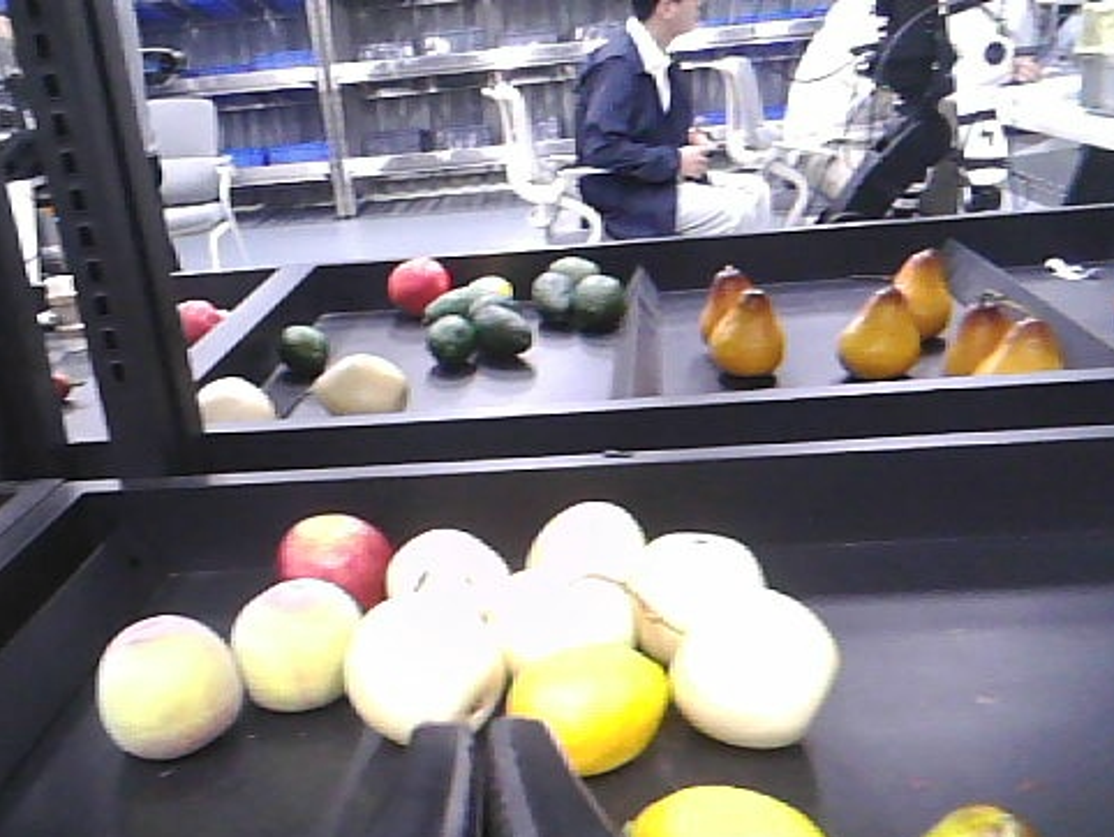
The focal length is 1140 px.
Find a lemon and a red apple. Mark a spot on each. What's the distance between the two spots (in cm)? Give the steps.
Lemon: pixel (602, 694), depth ≈ 56.9 cm
Red apple: pixel (340, 549), depth ≈ 73.6 cm
Offset in the image plane ≈ 16.4 cm
Depth offset = 73.6 - 56.9 = 16.7 cm
Total distance = √(offset in the image plane² + depth offset²) = √(16.4² + 16.7²) = 23.4 cm
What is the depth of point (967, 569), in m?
0.760
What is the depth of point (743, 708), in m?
0.568
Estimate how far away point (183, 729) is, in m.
0.620
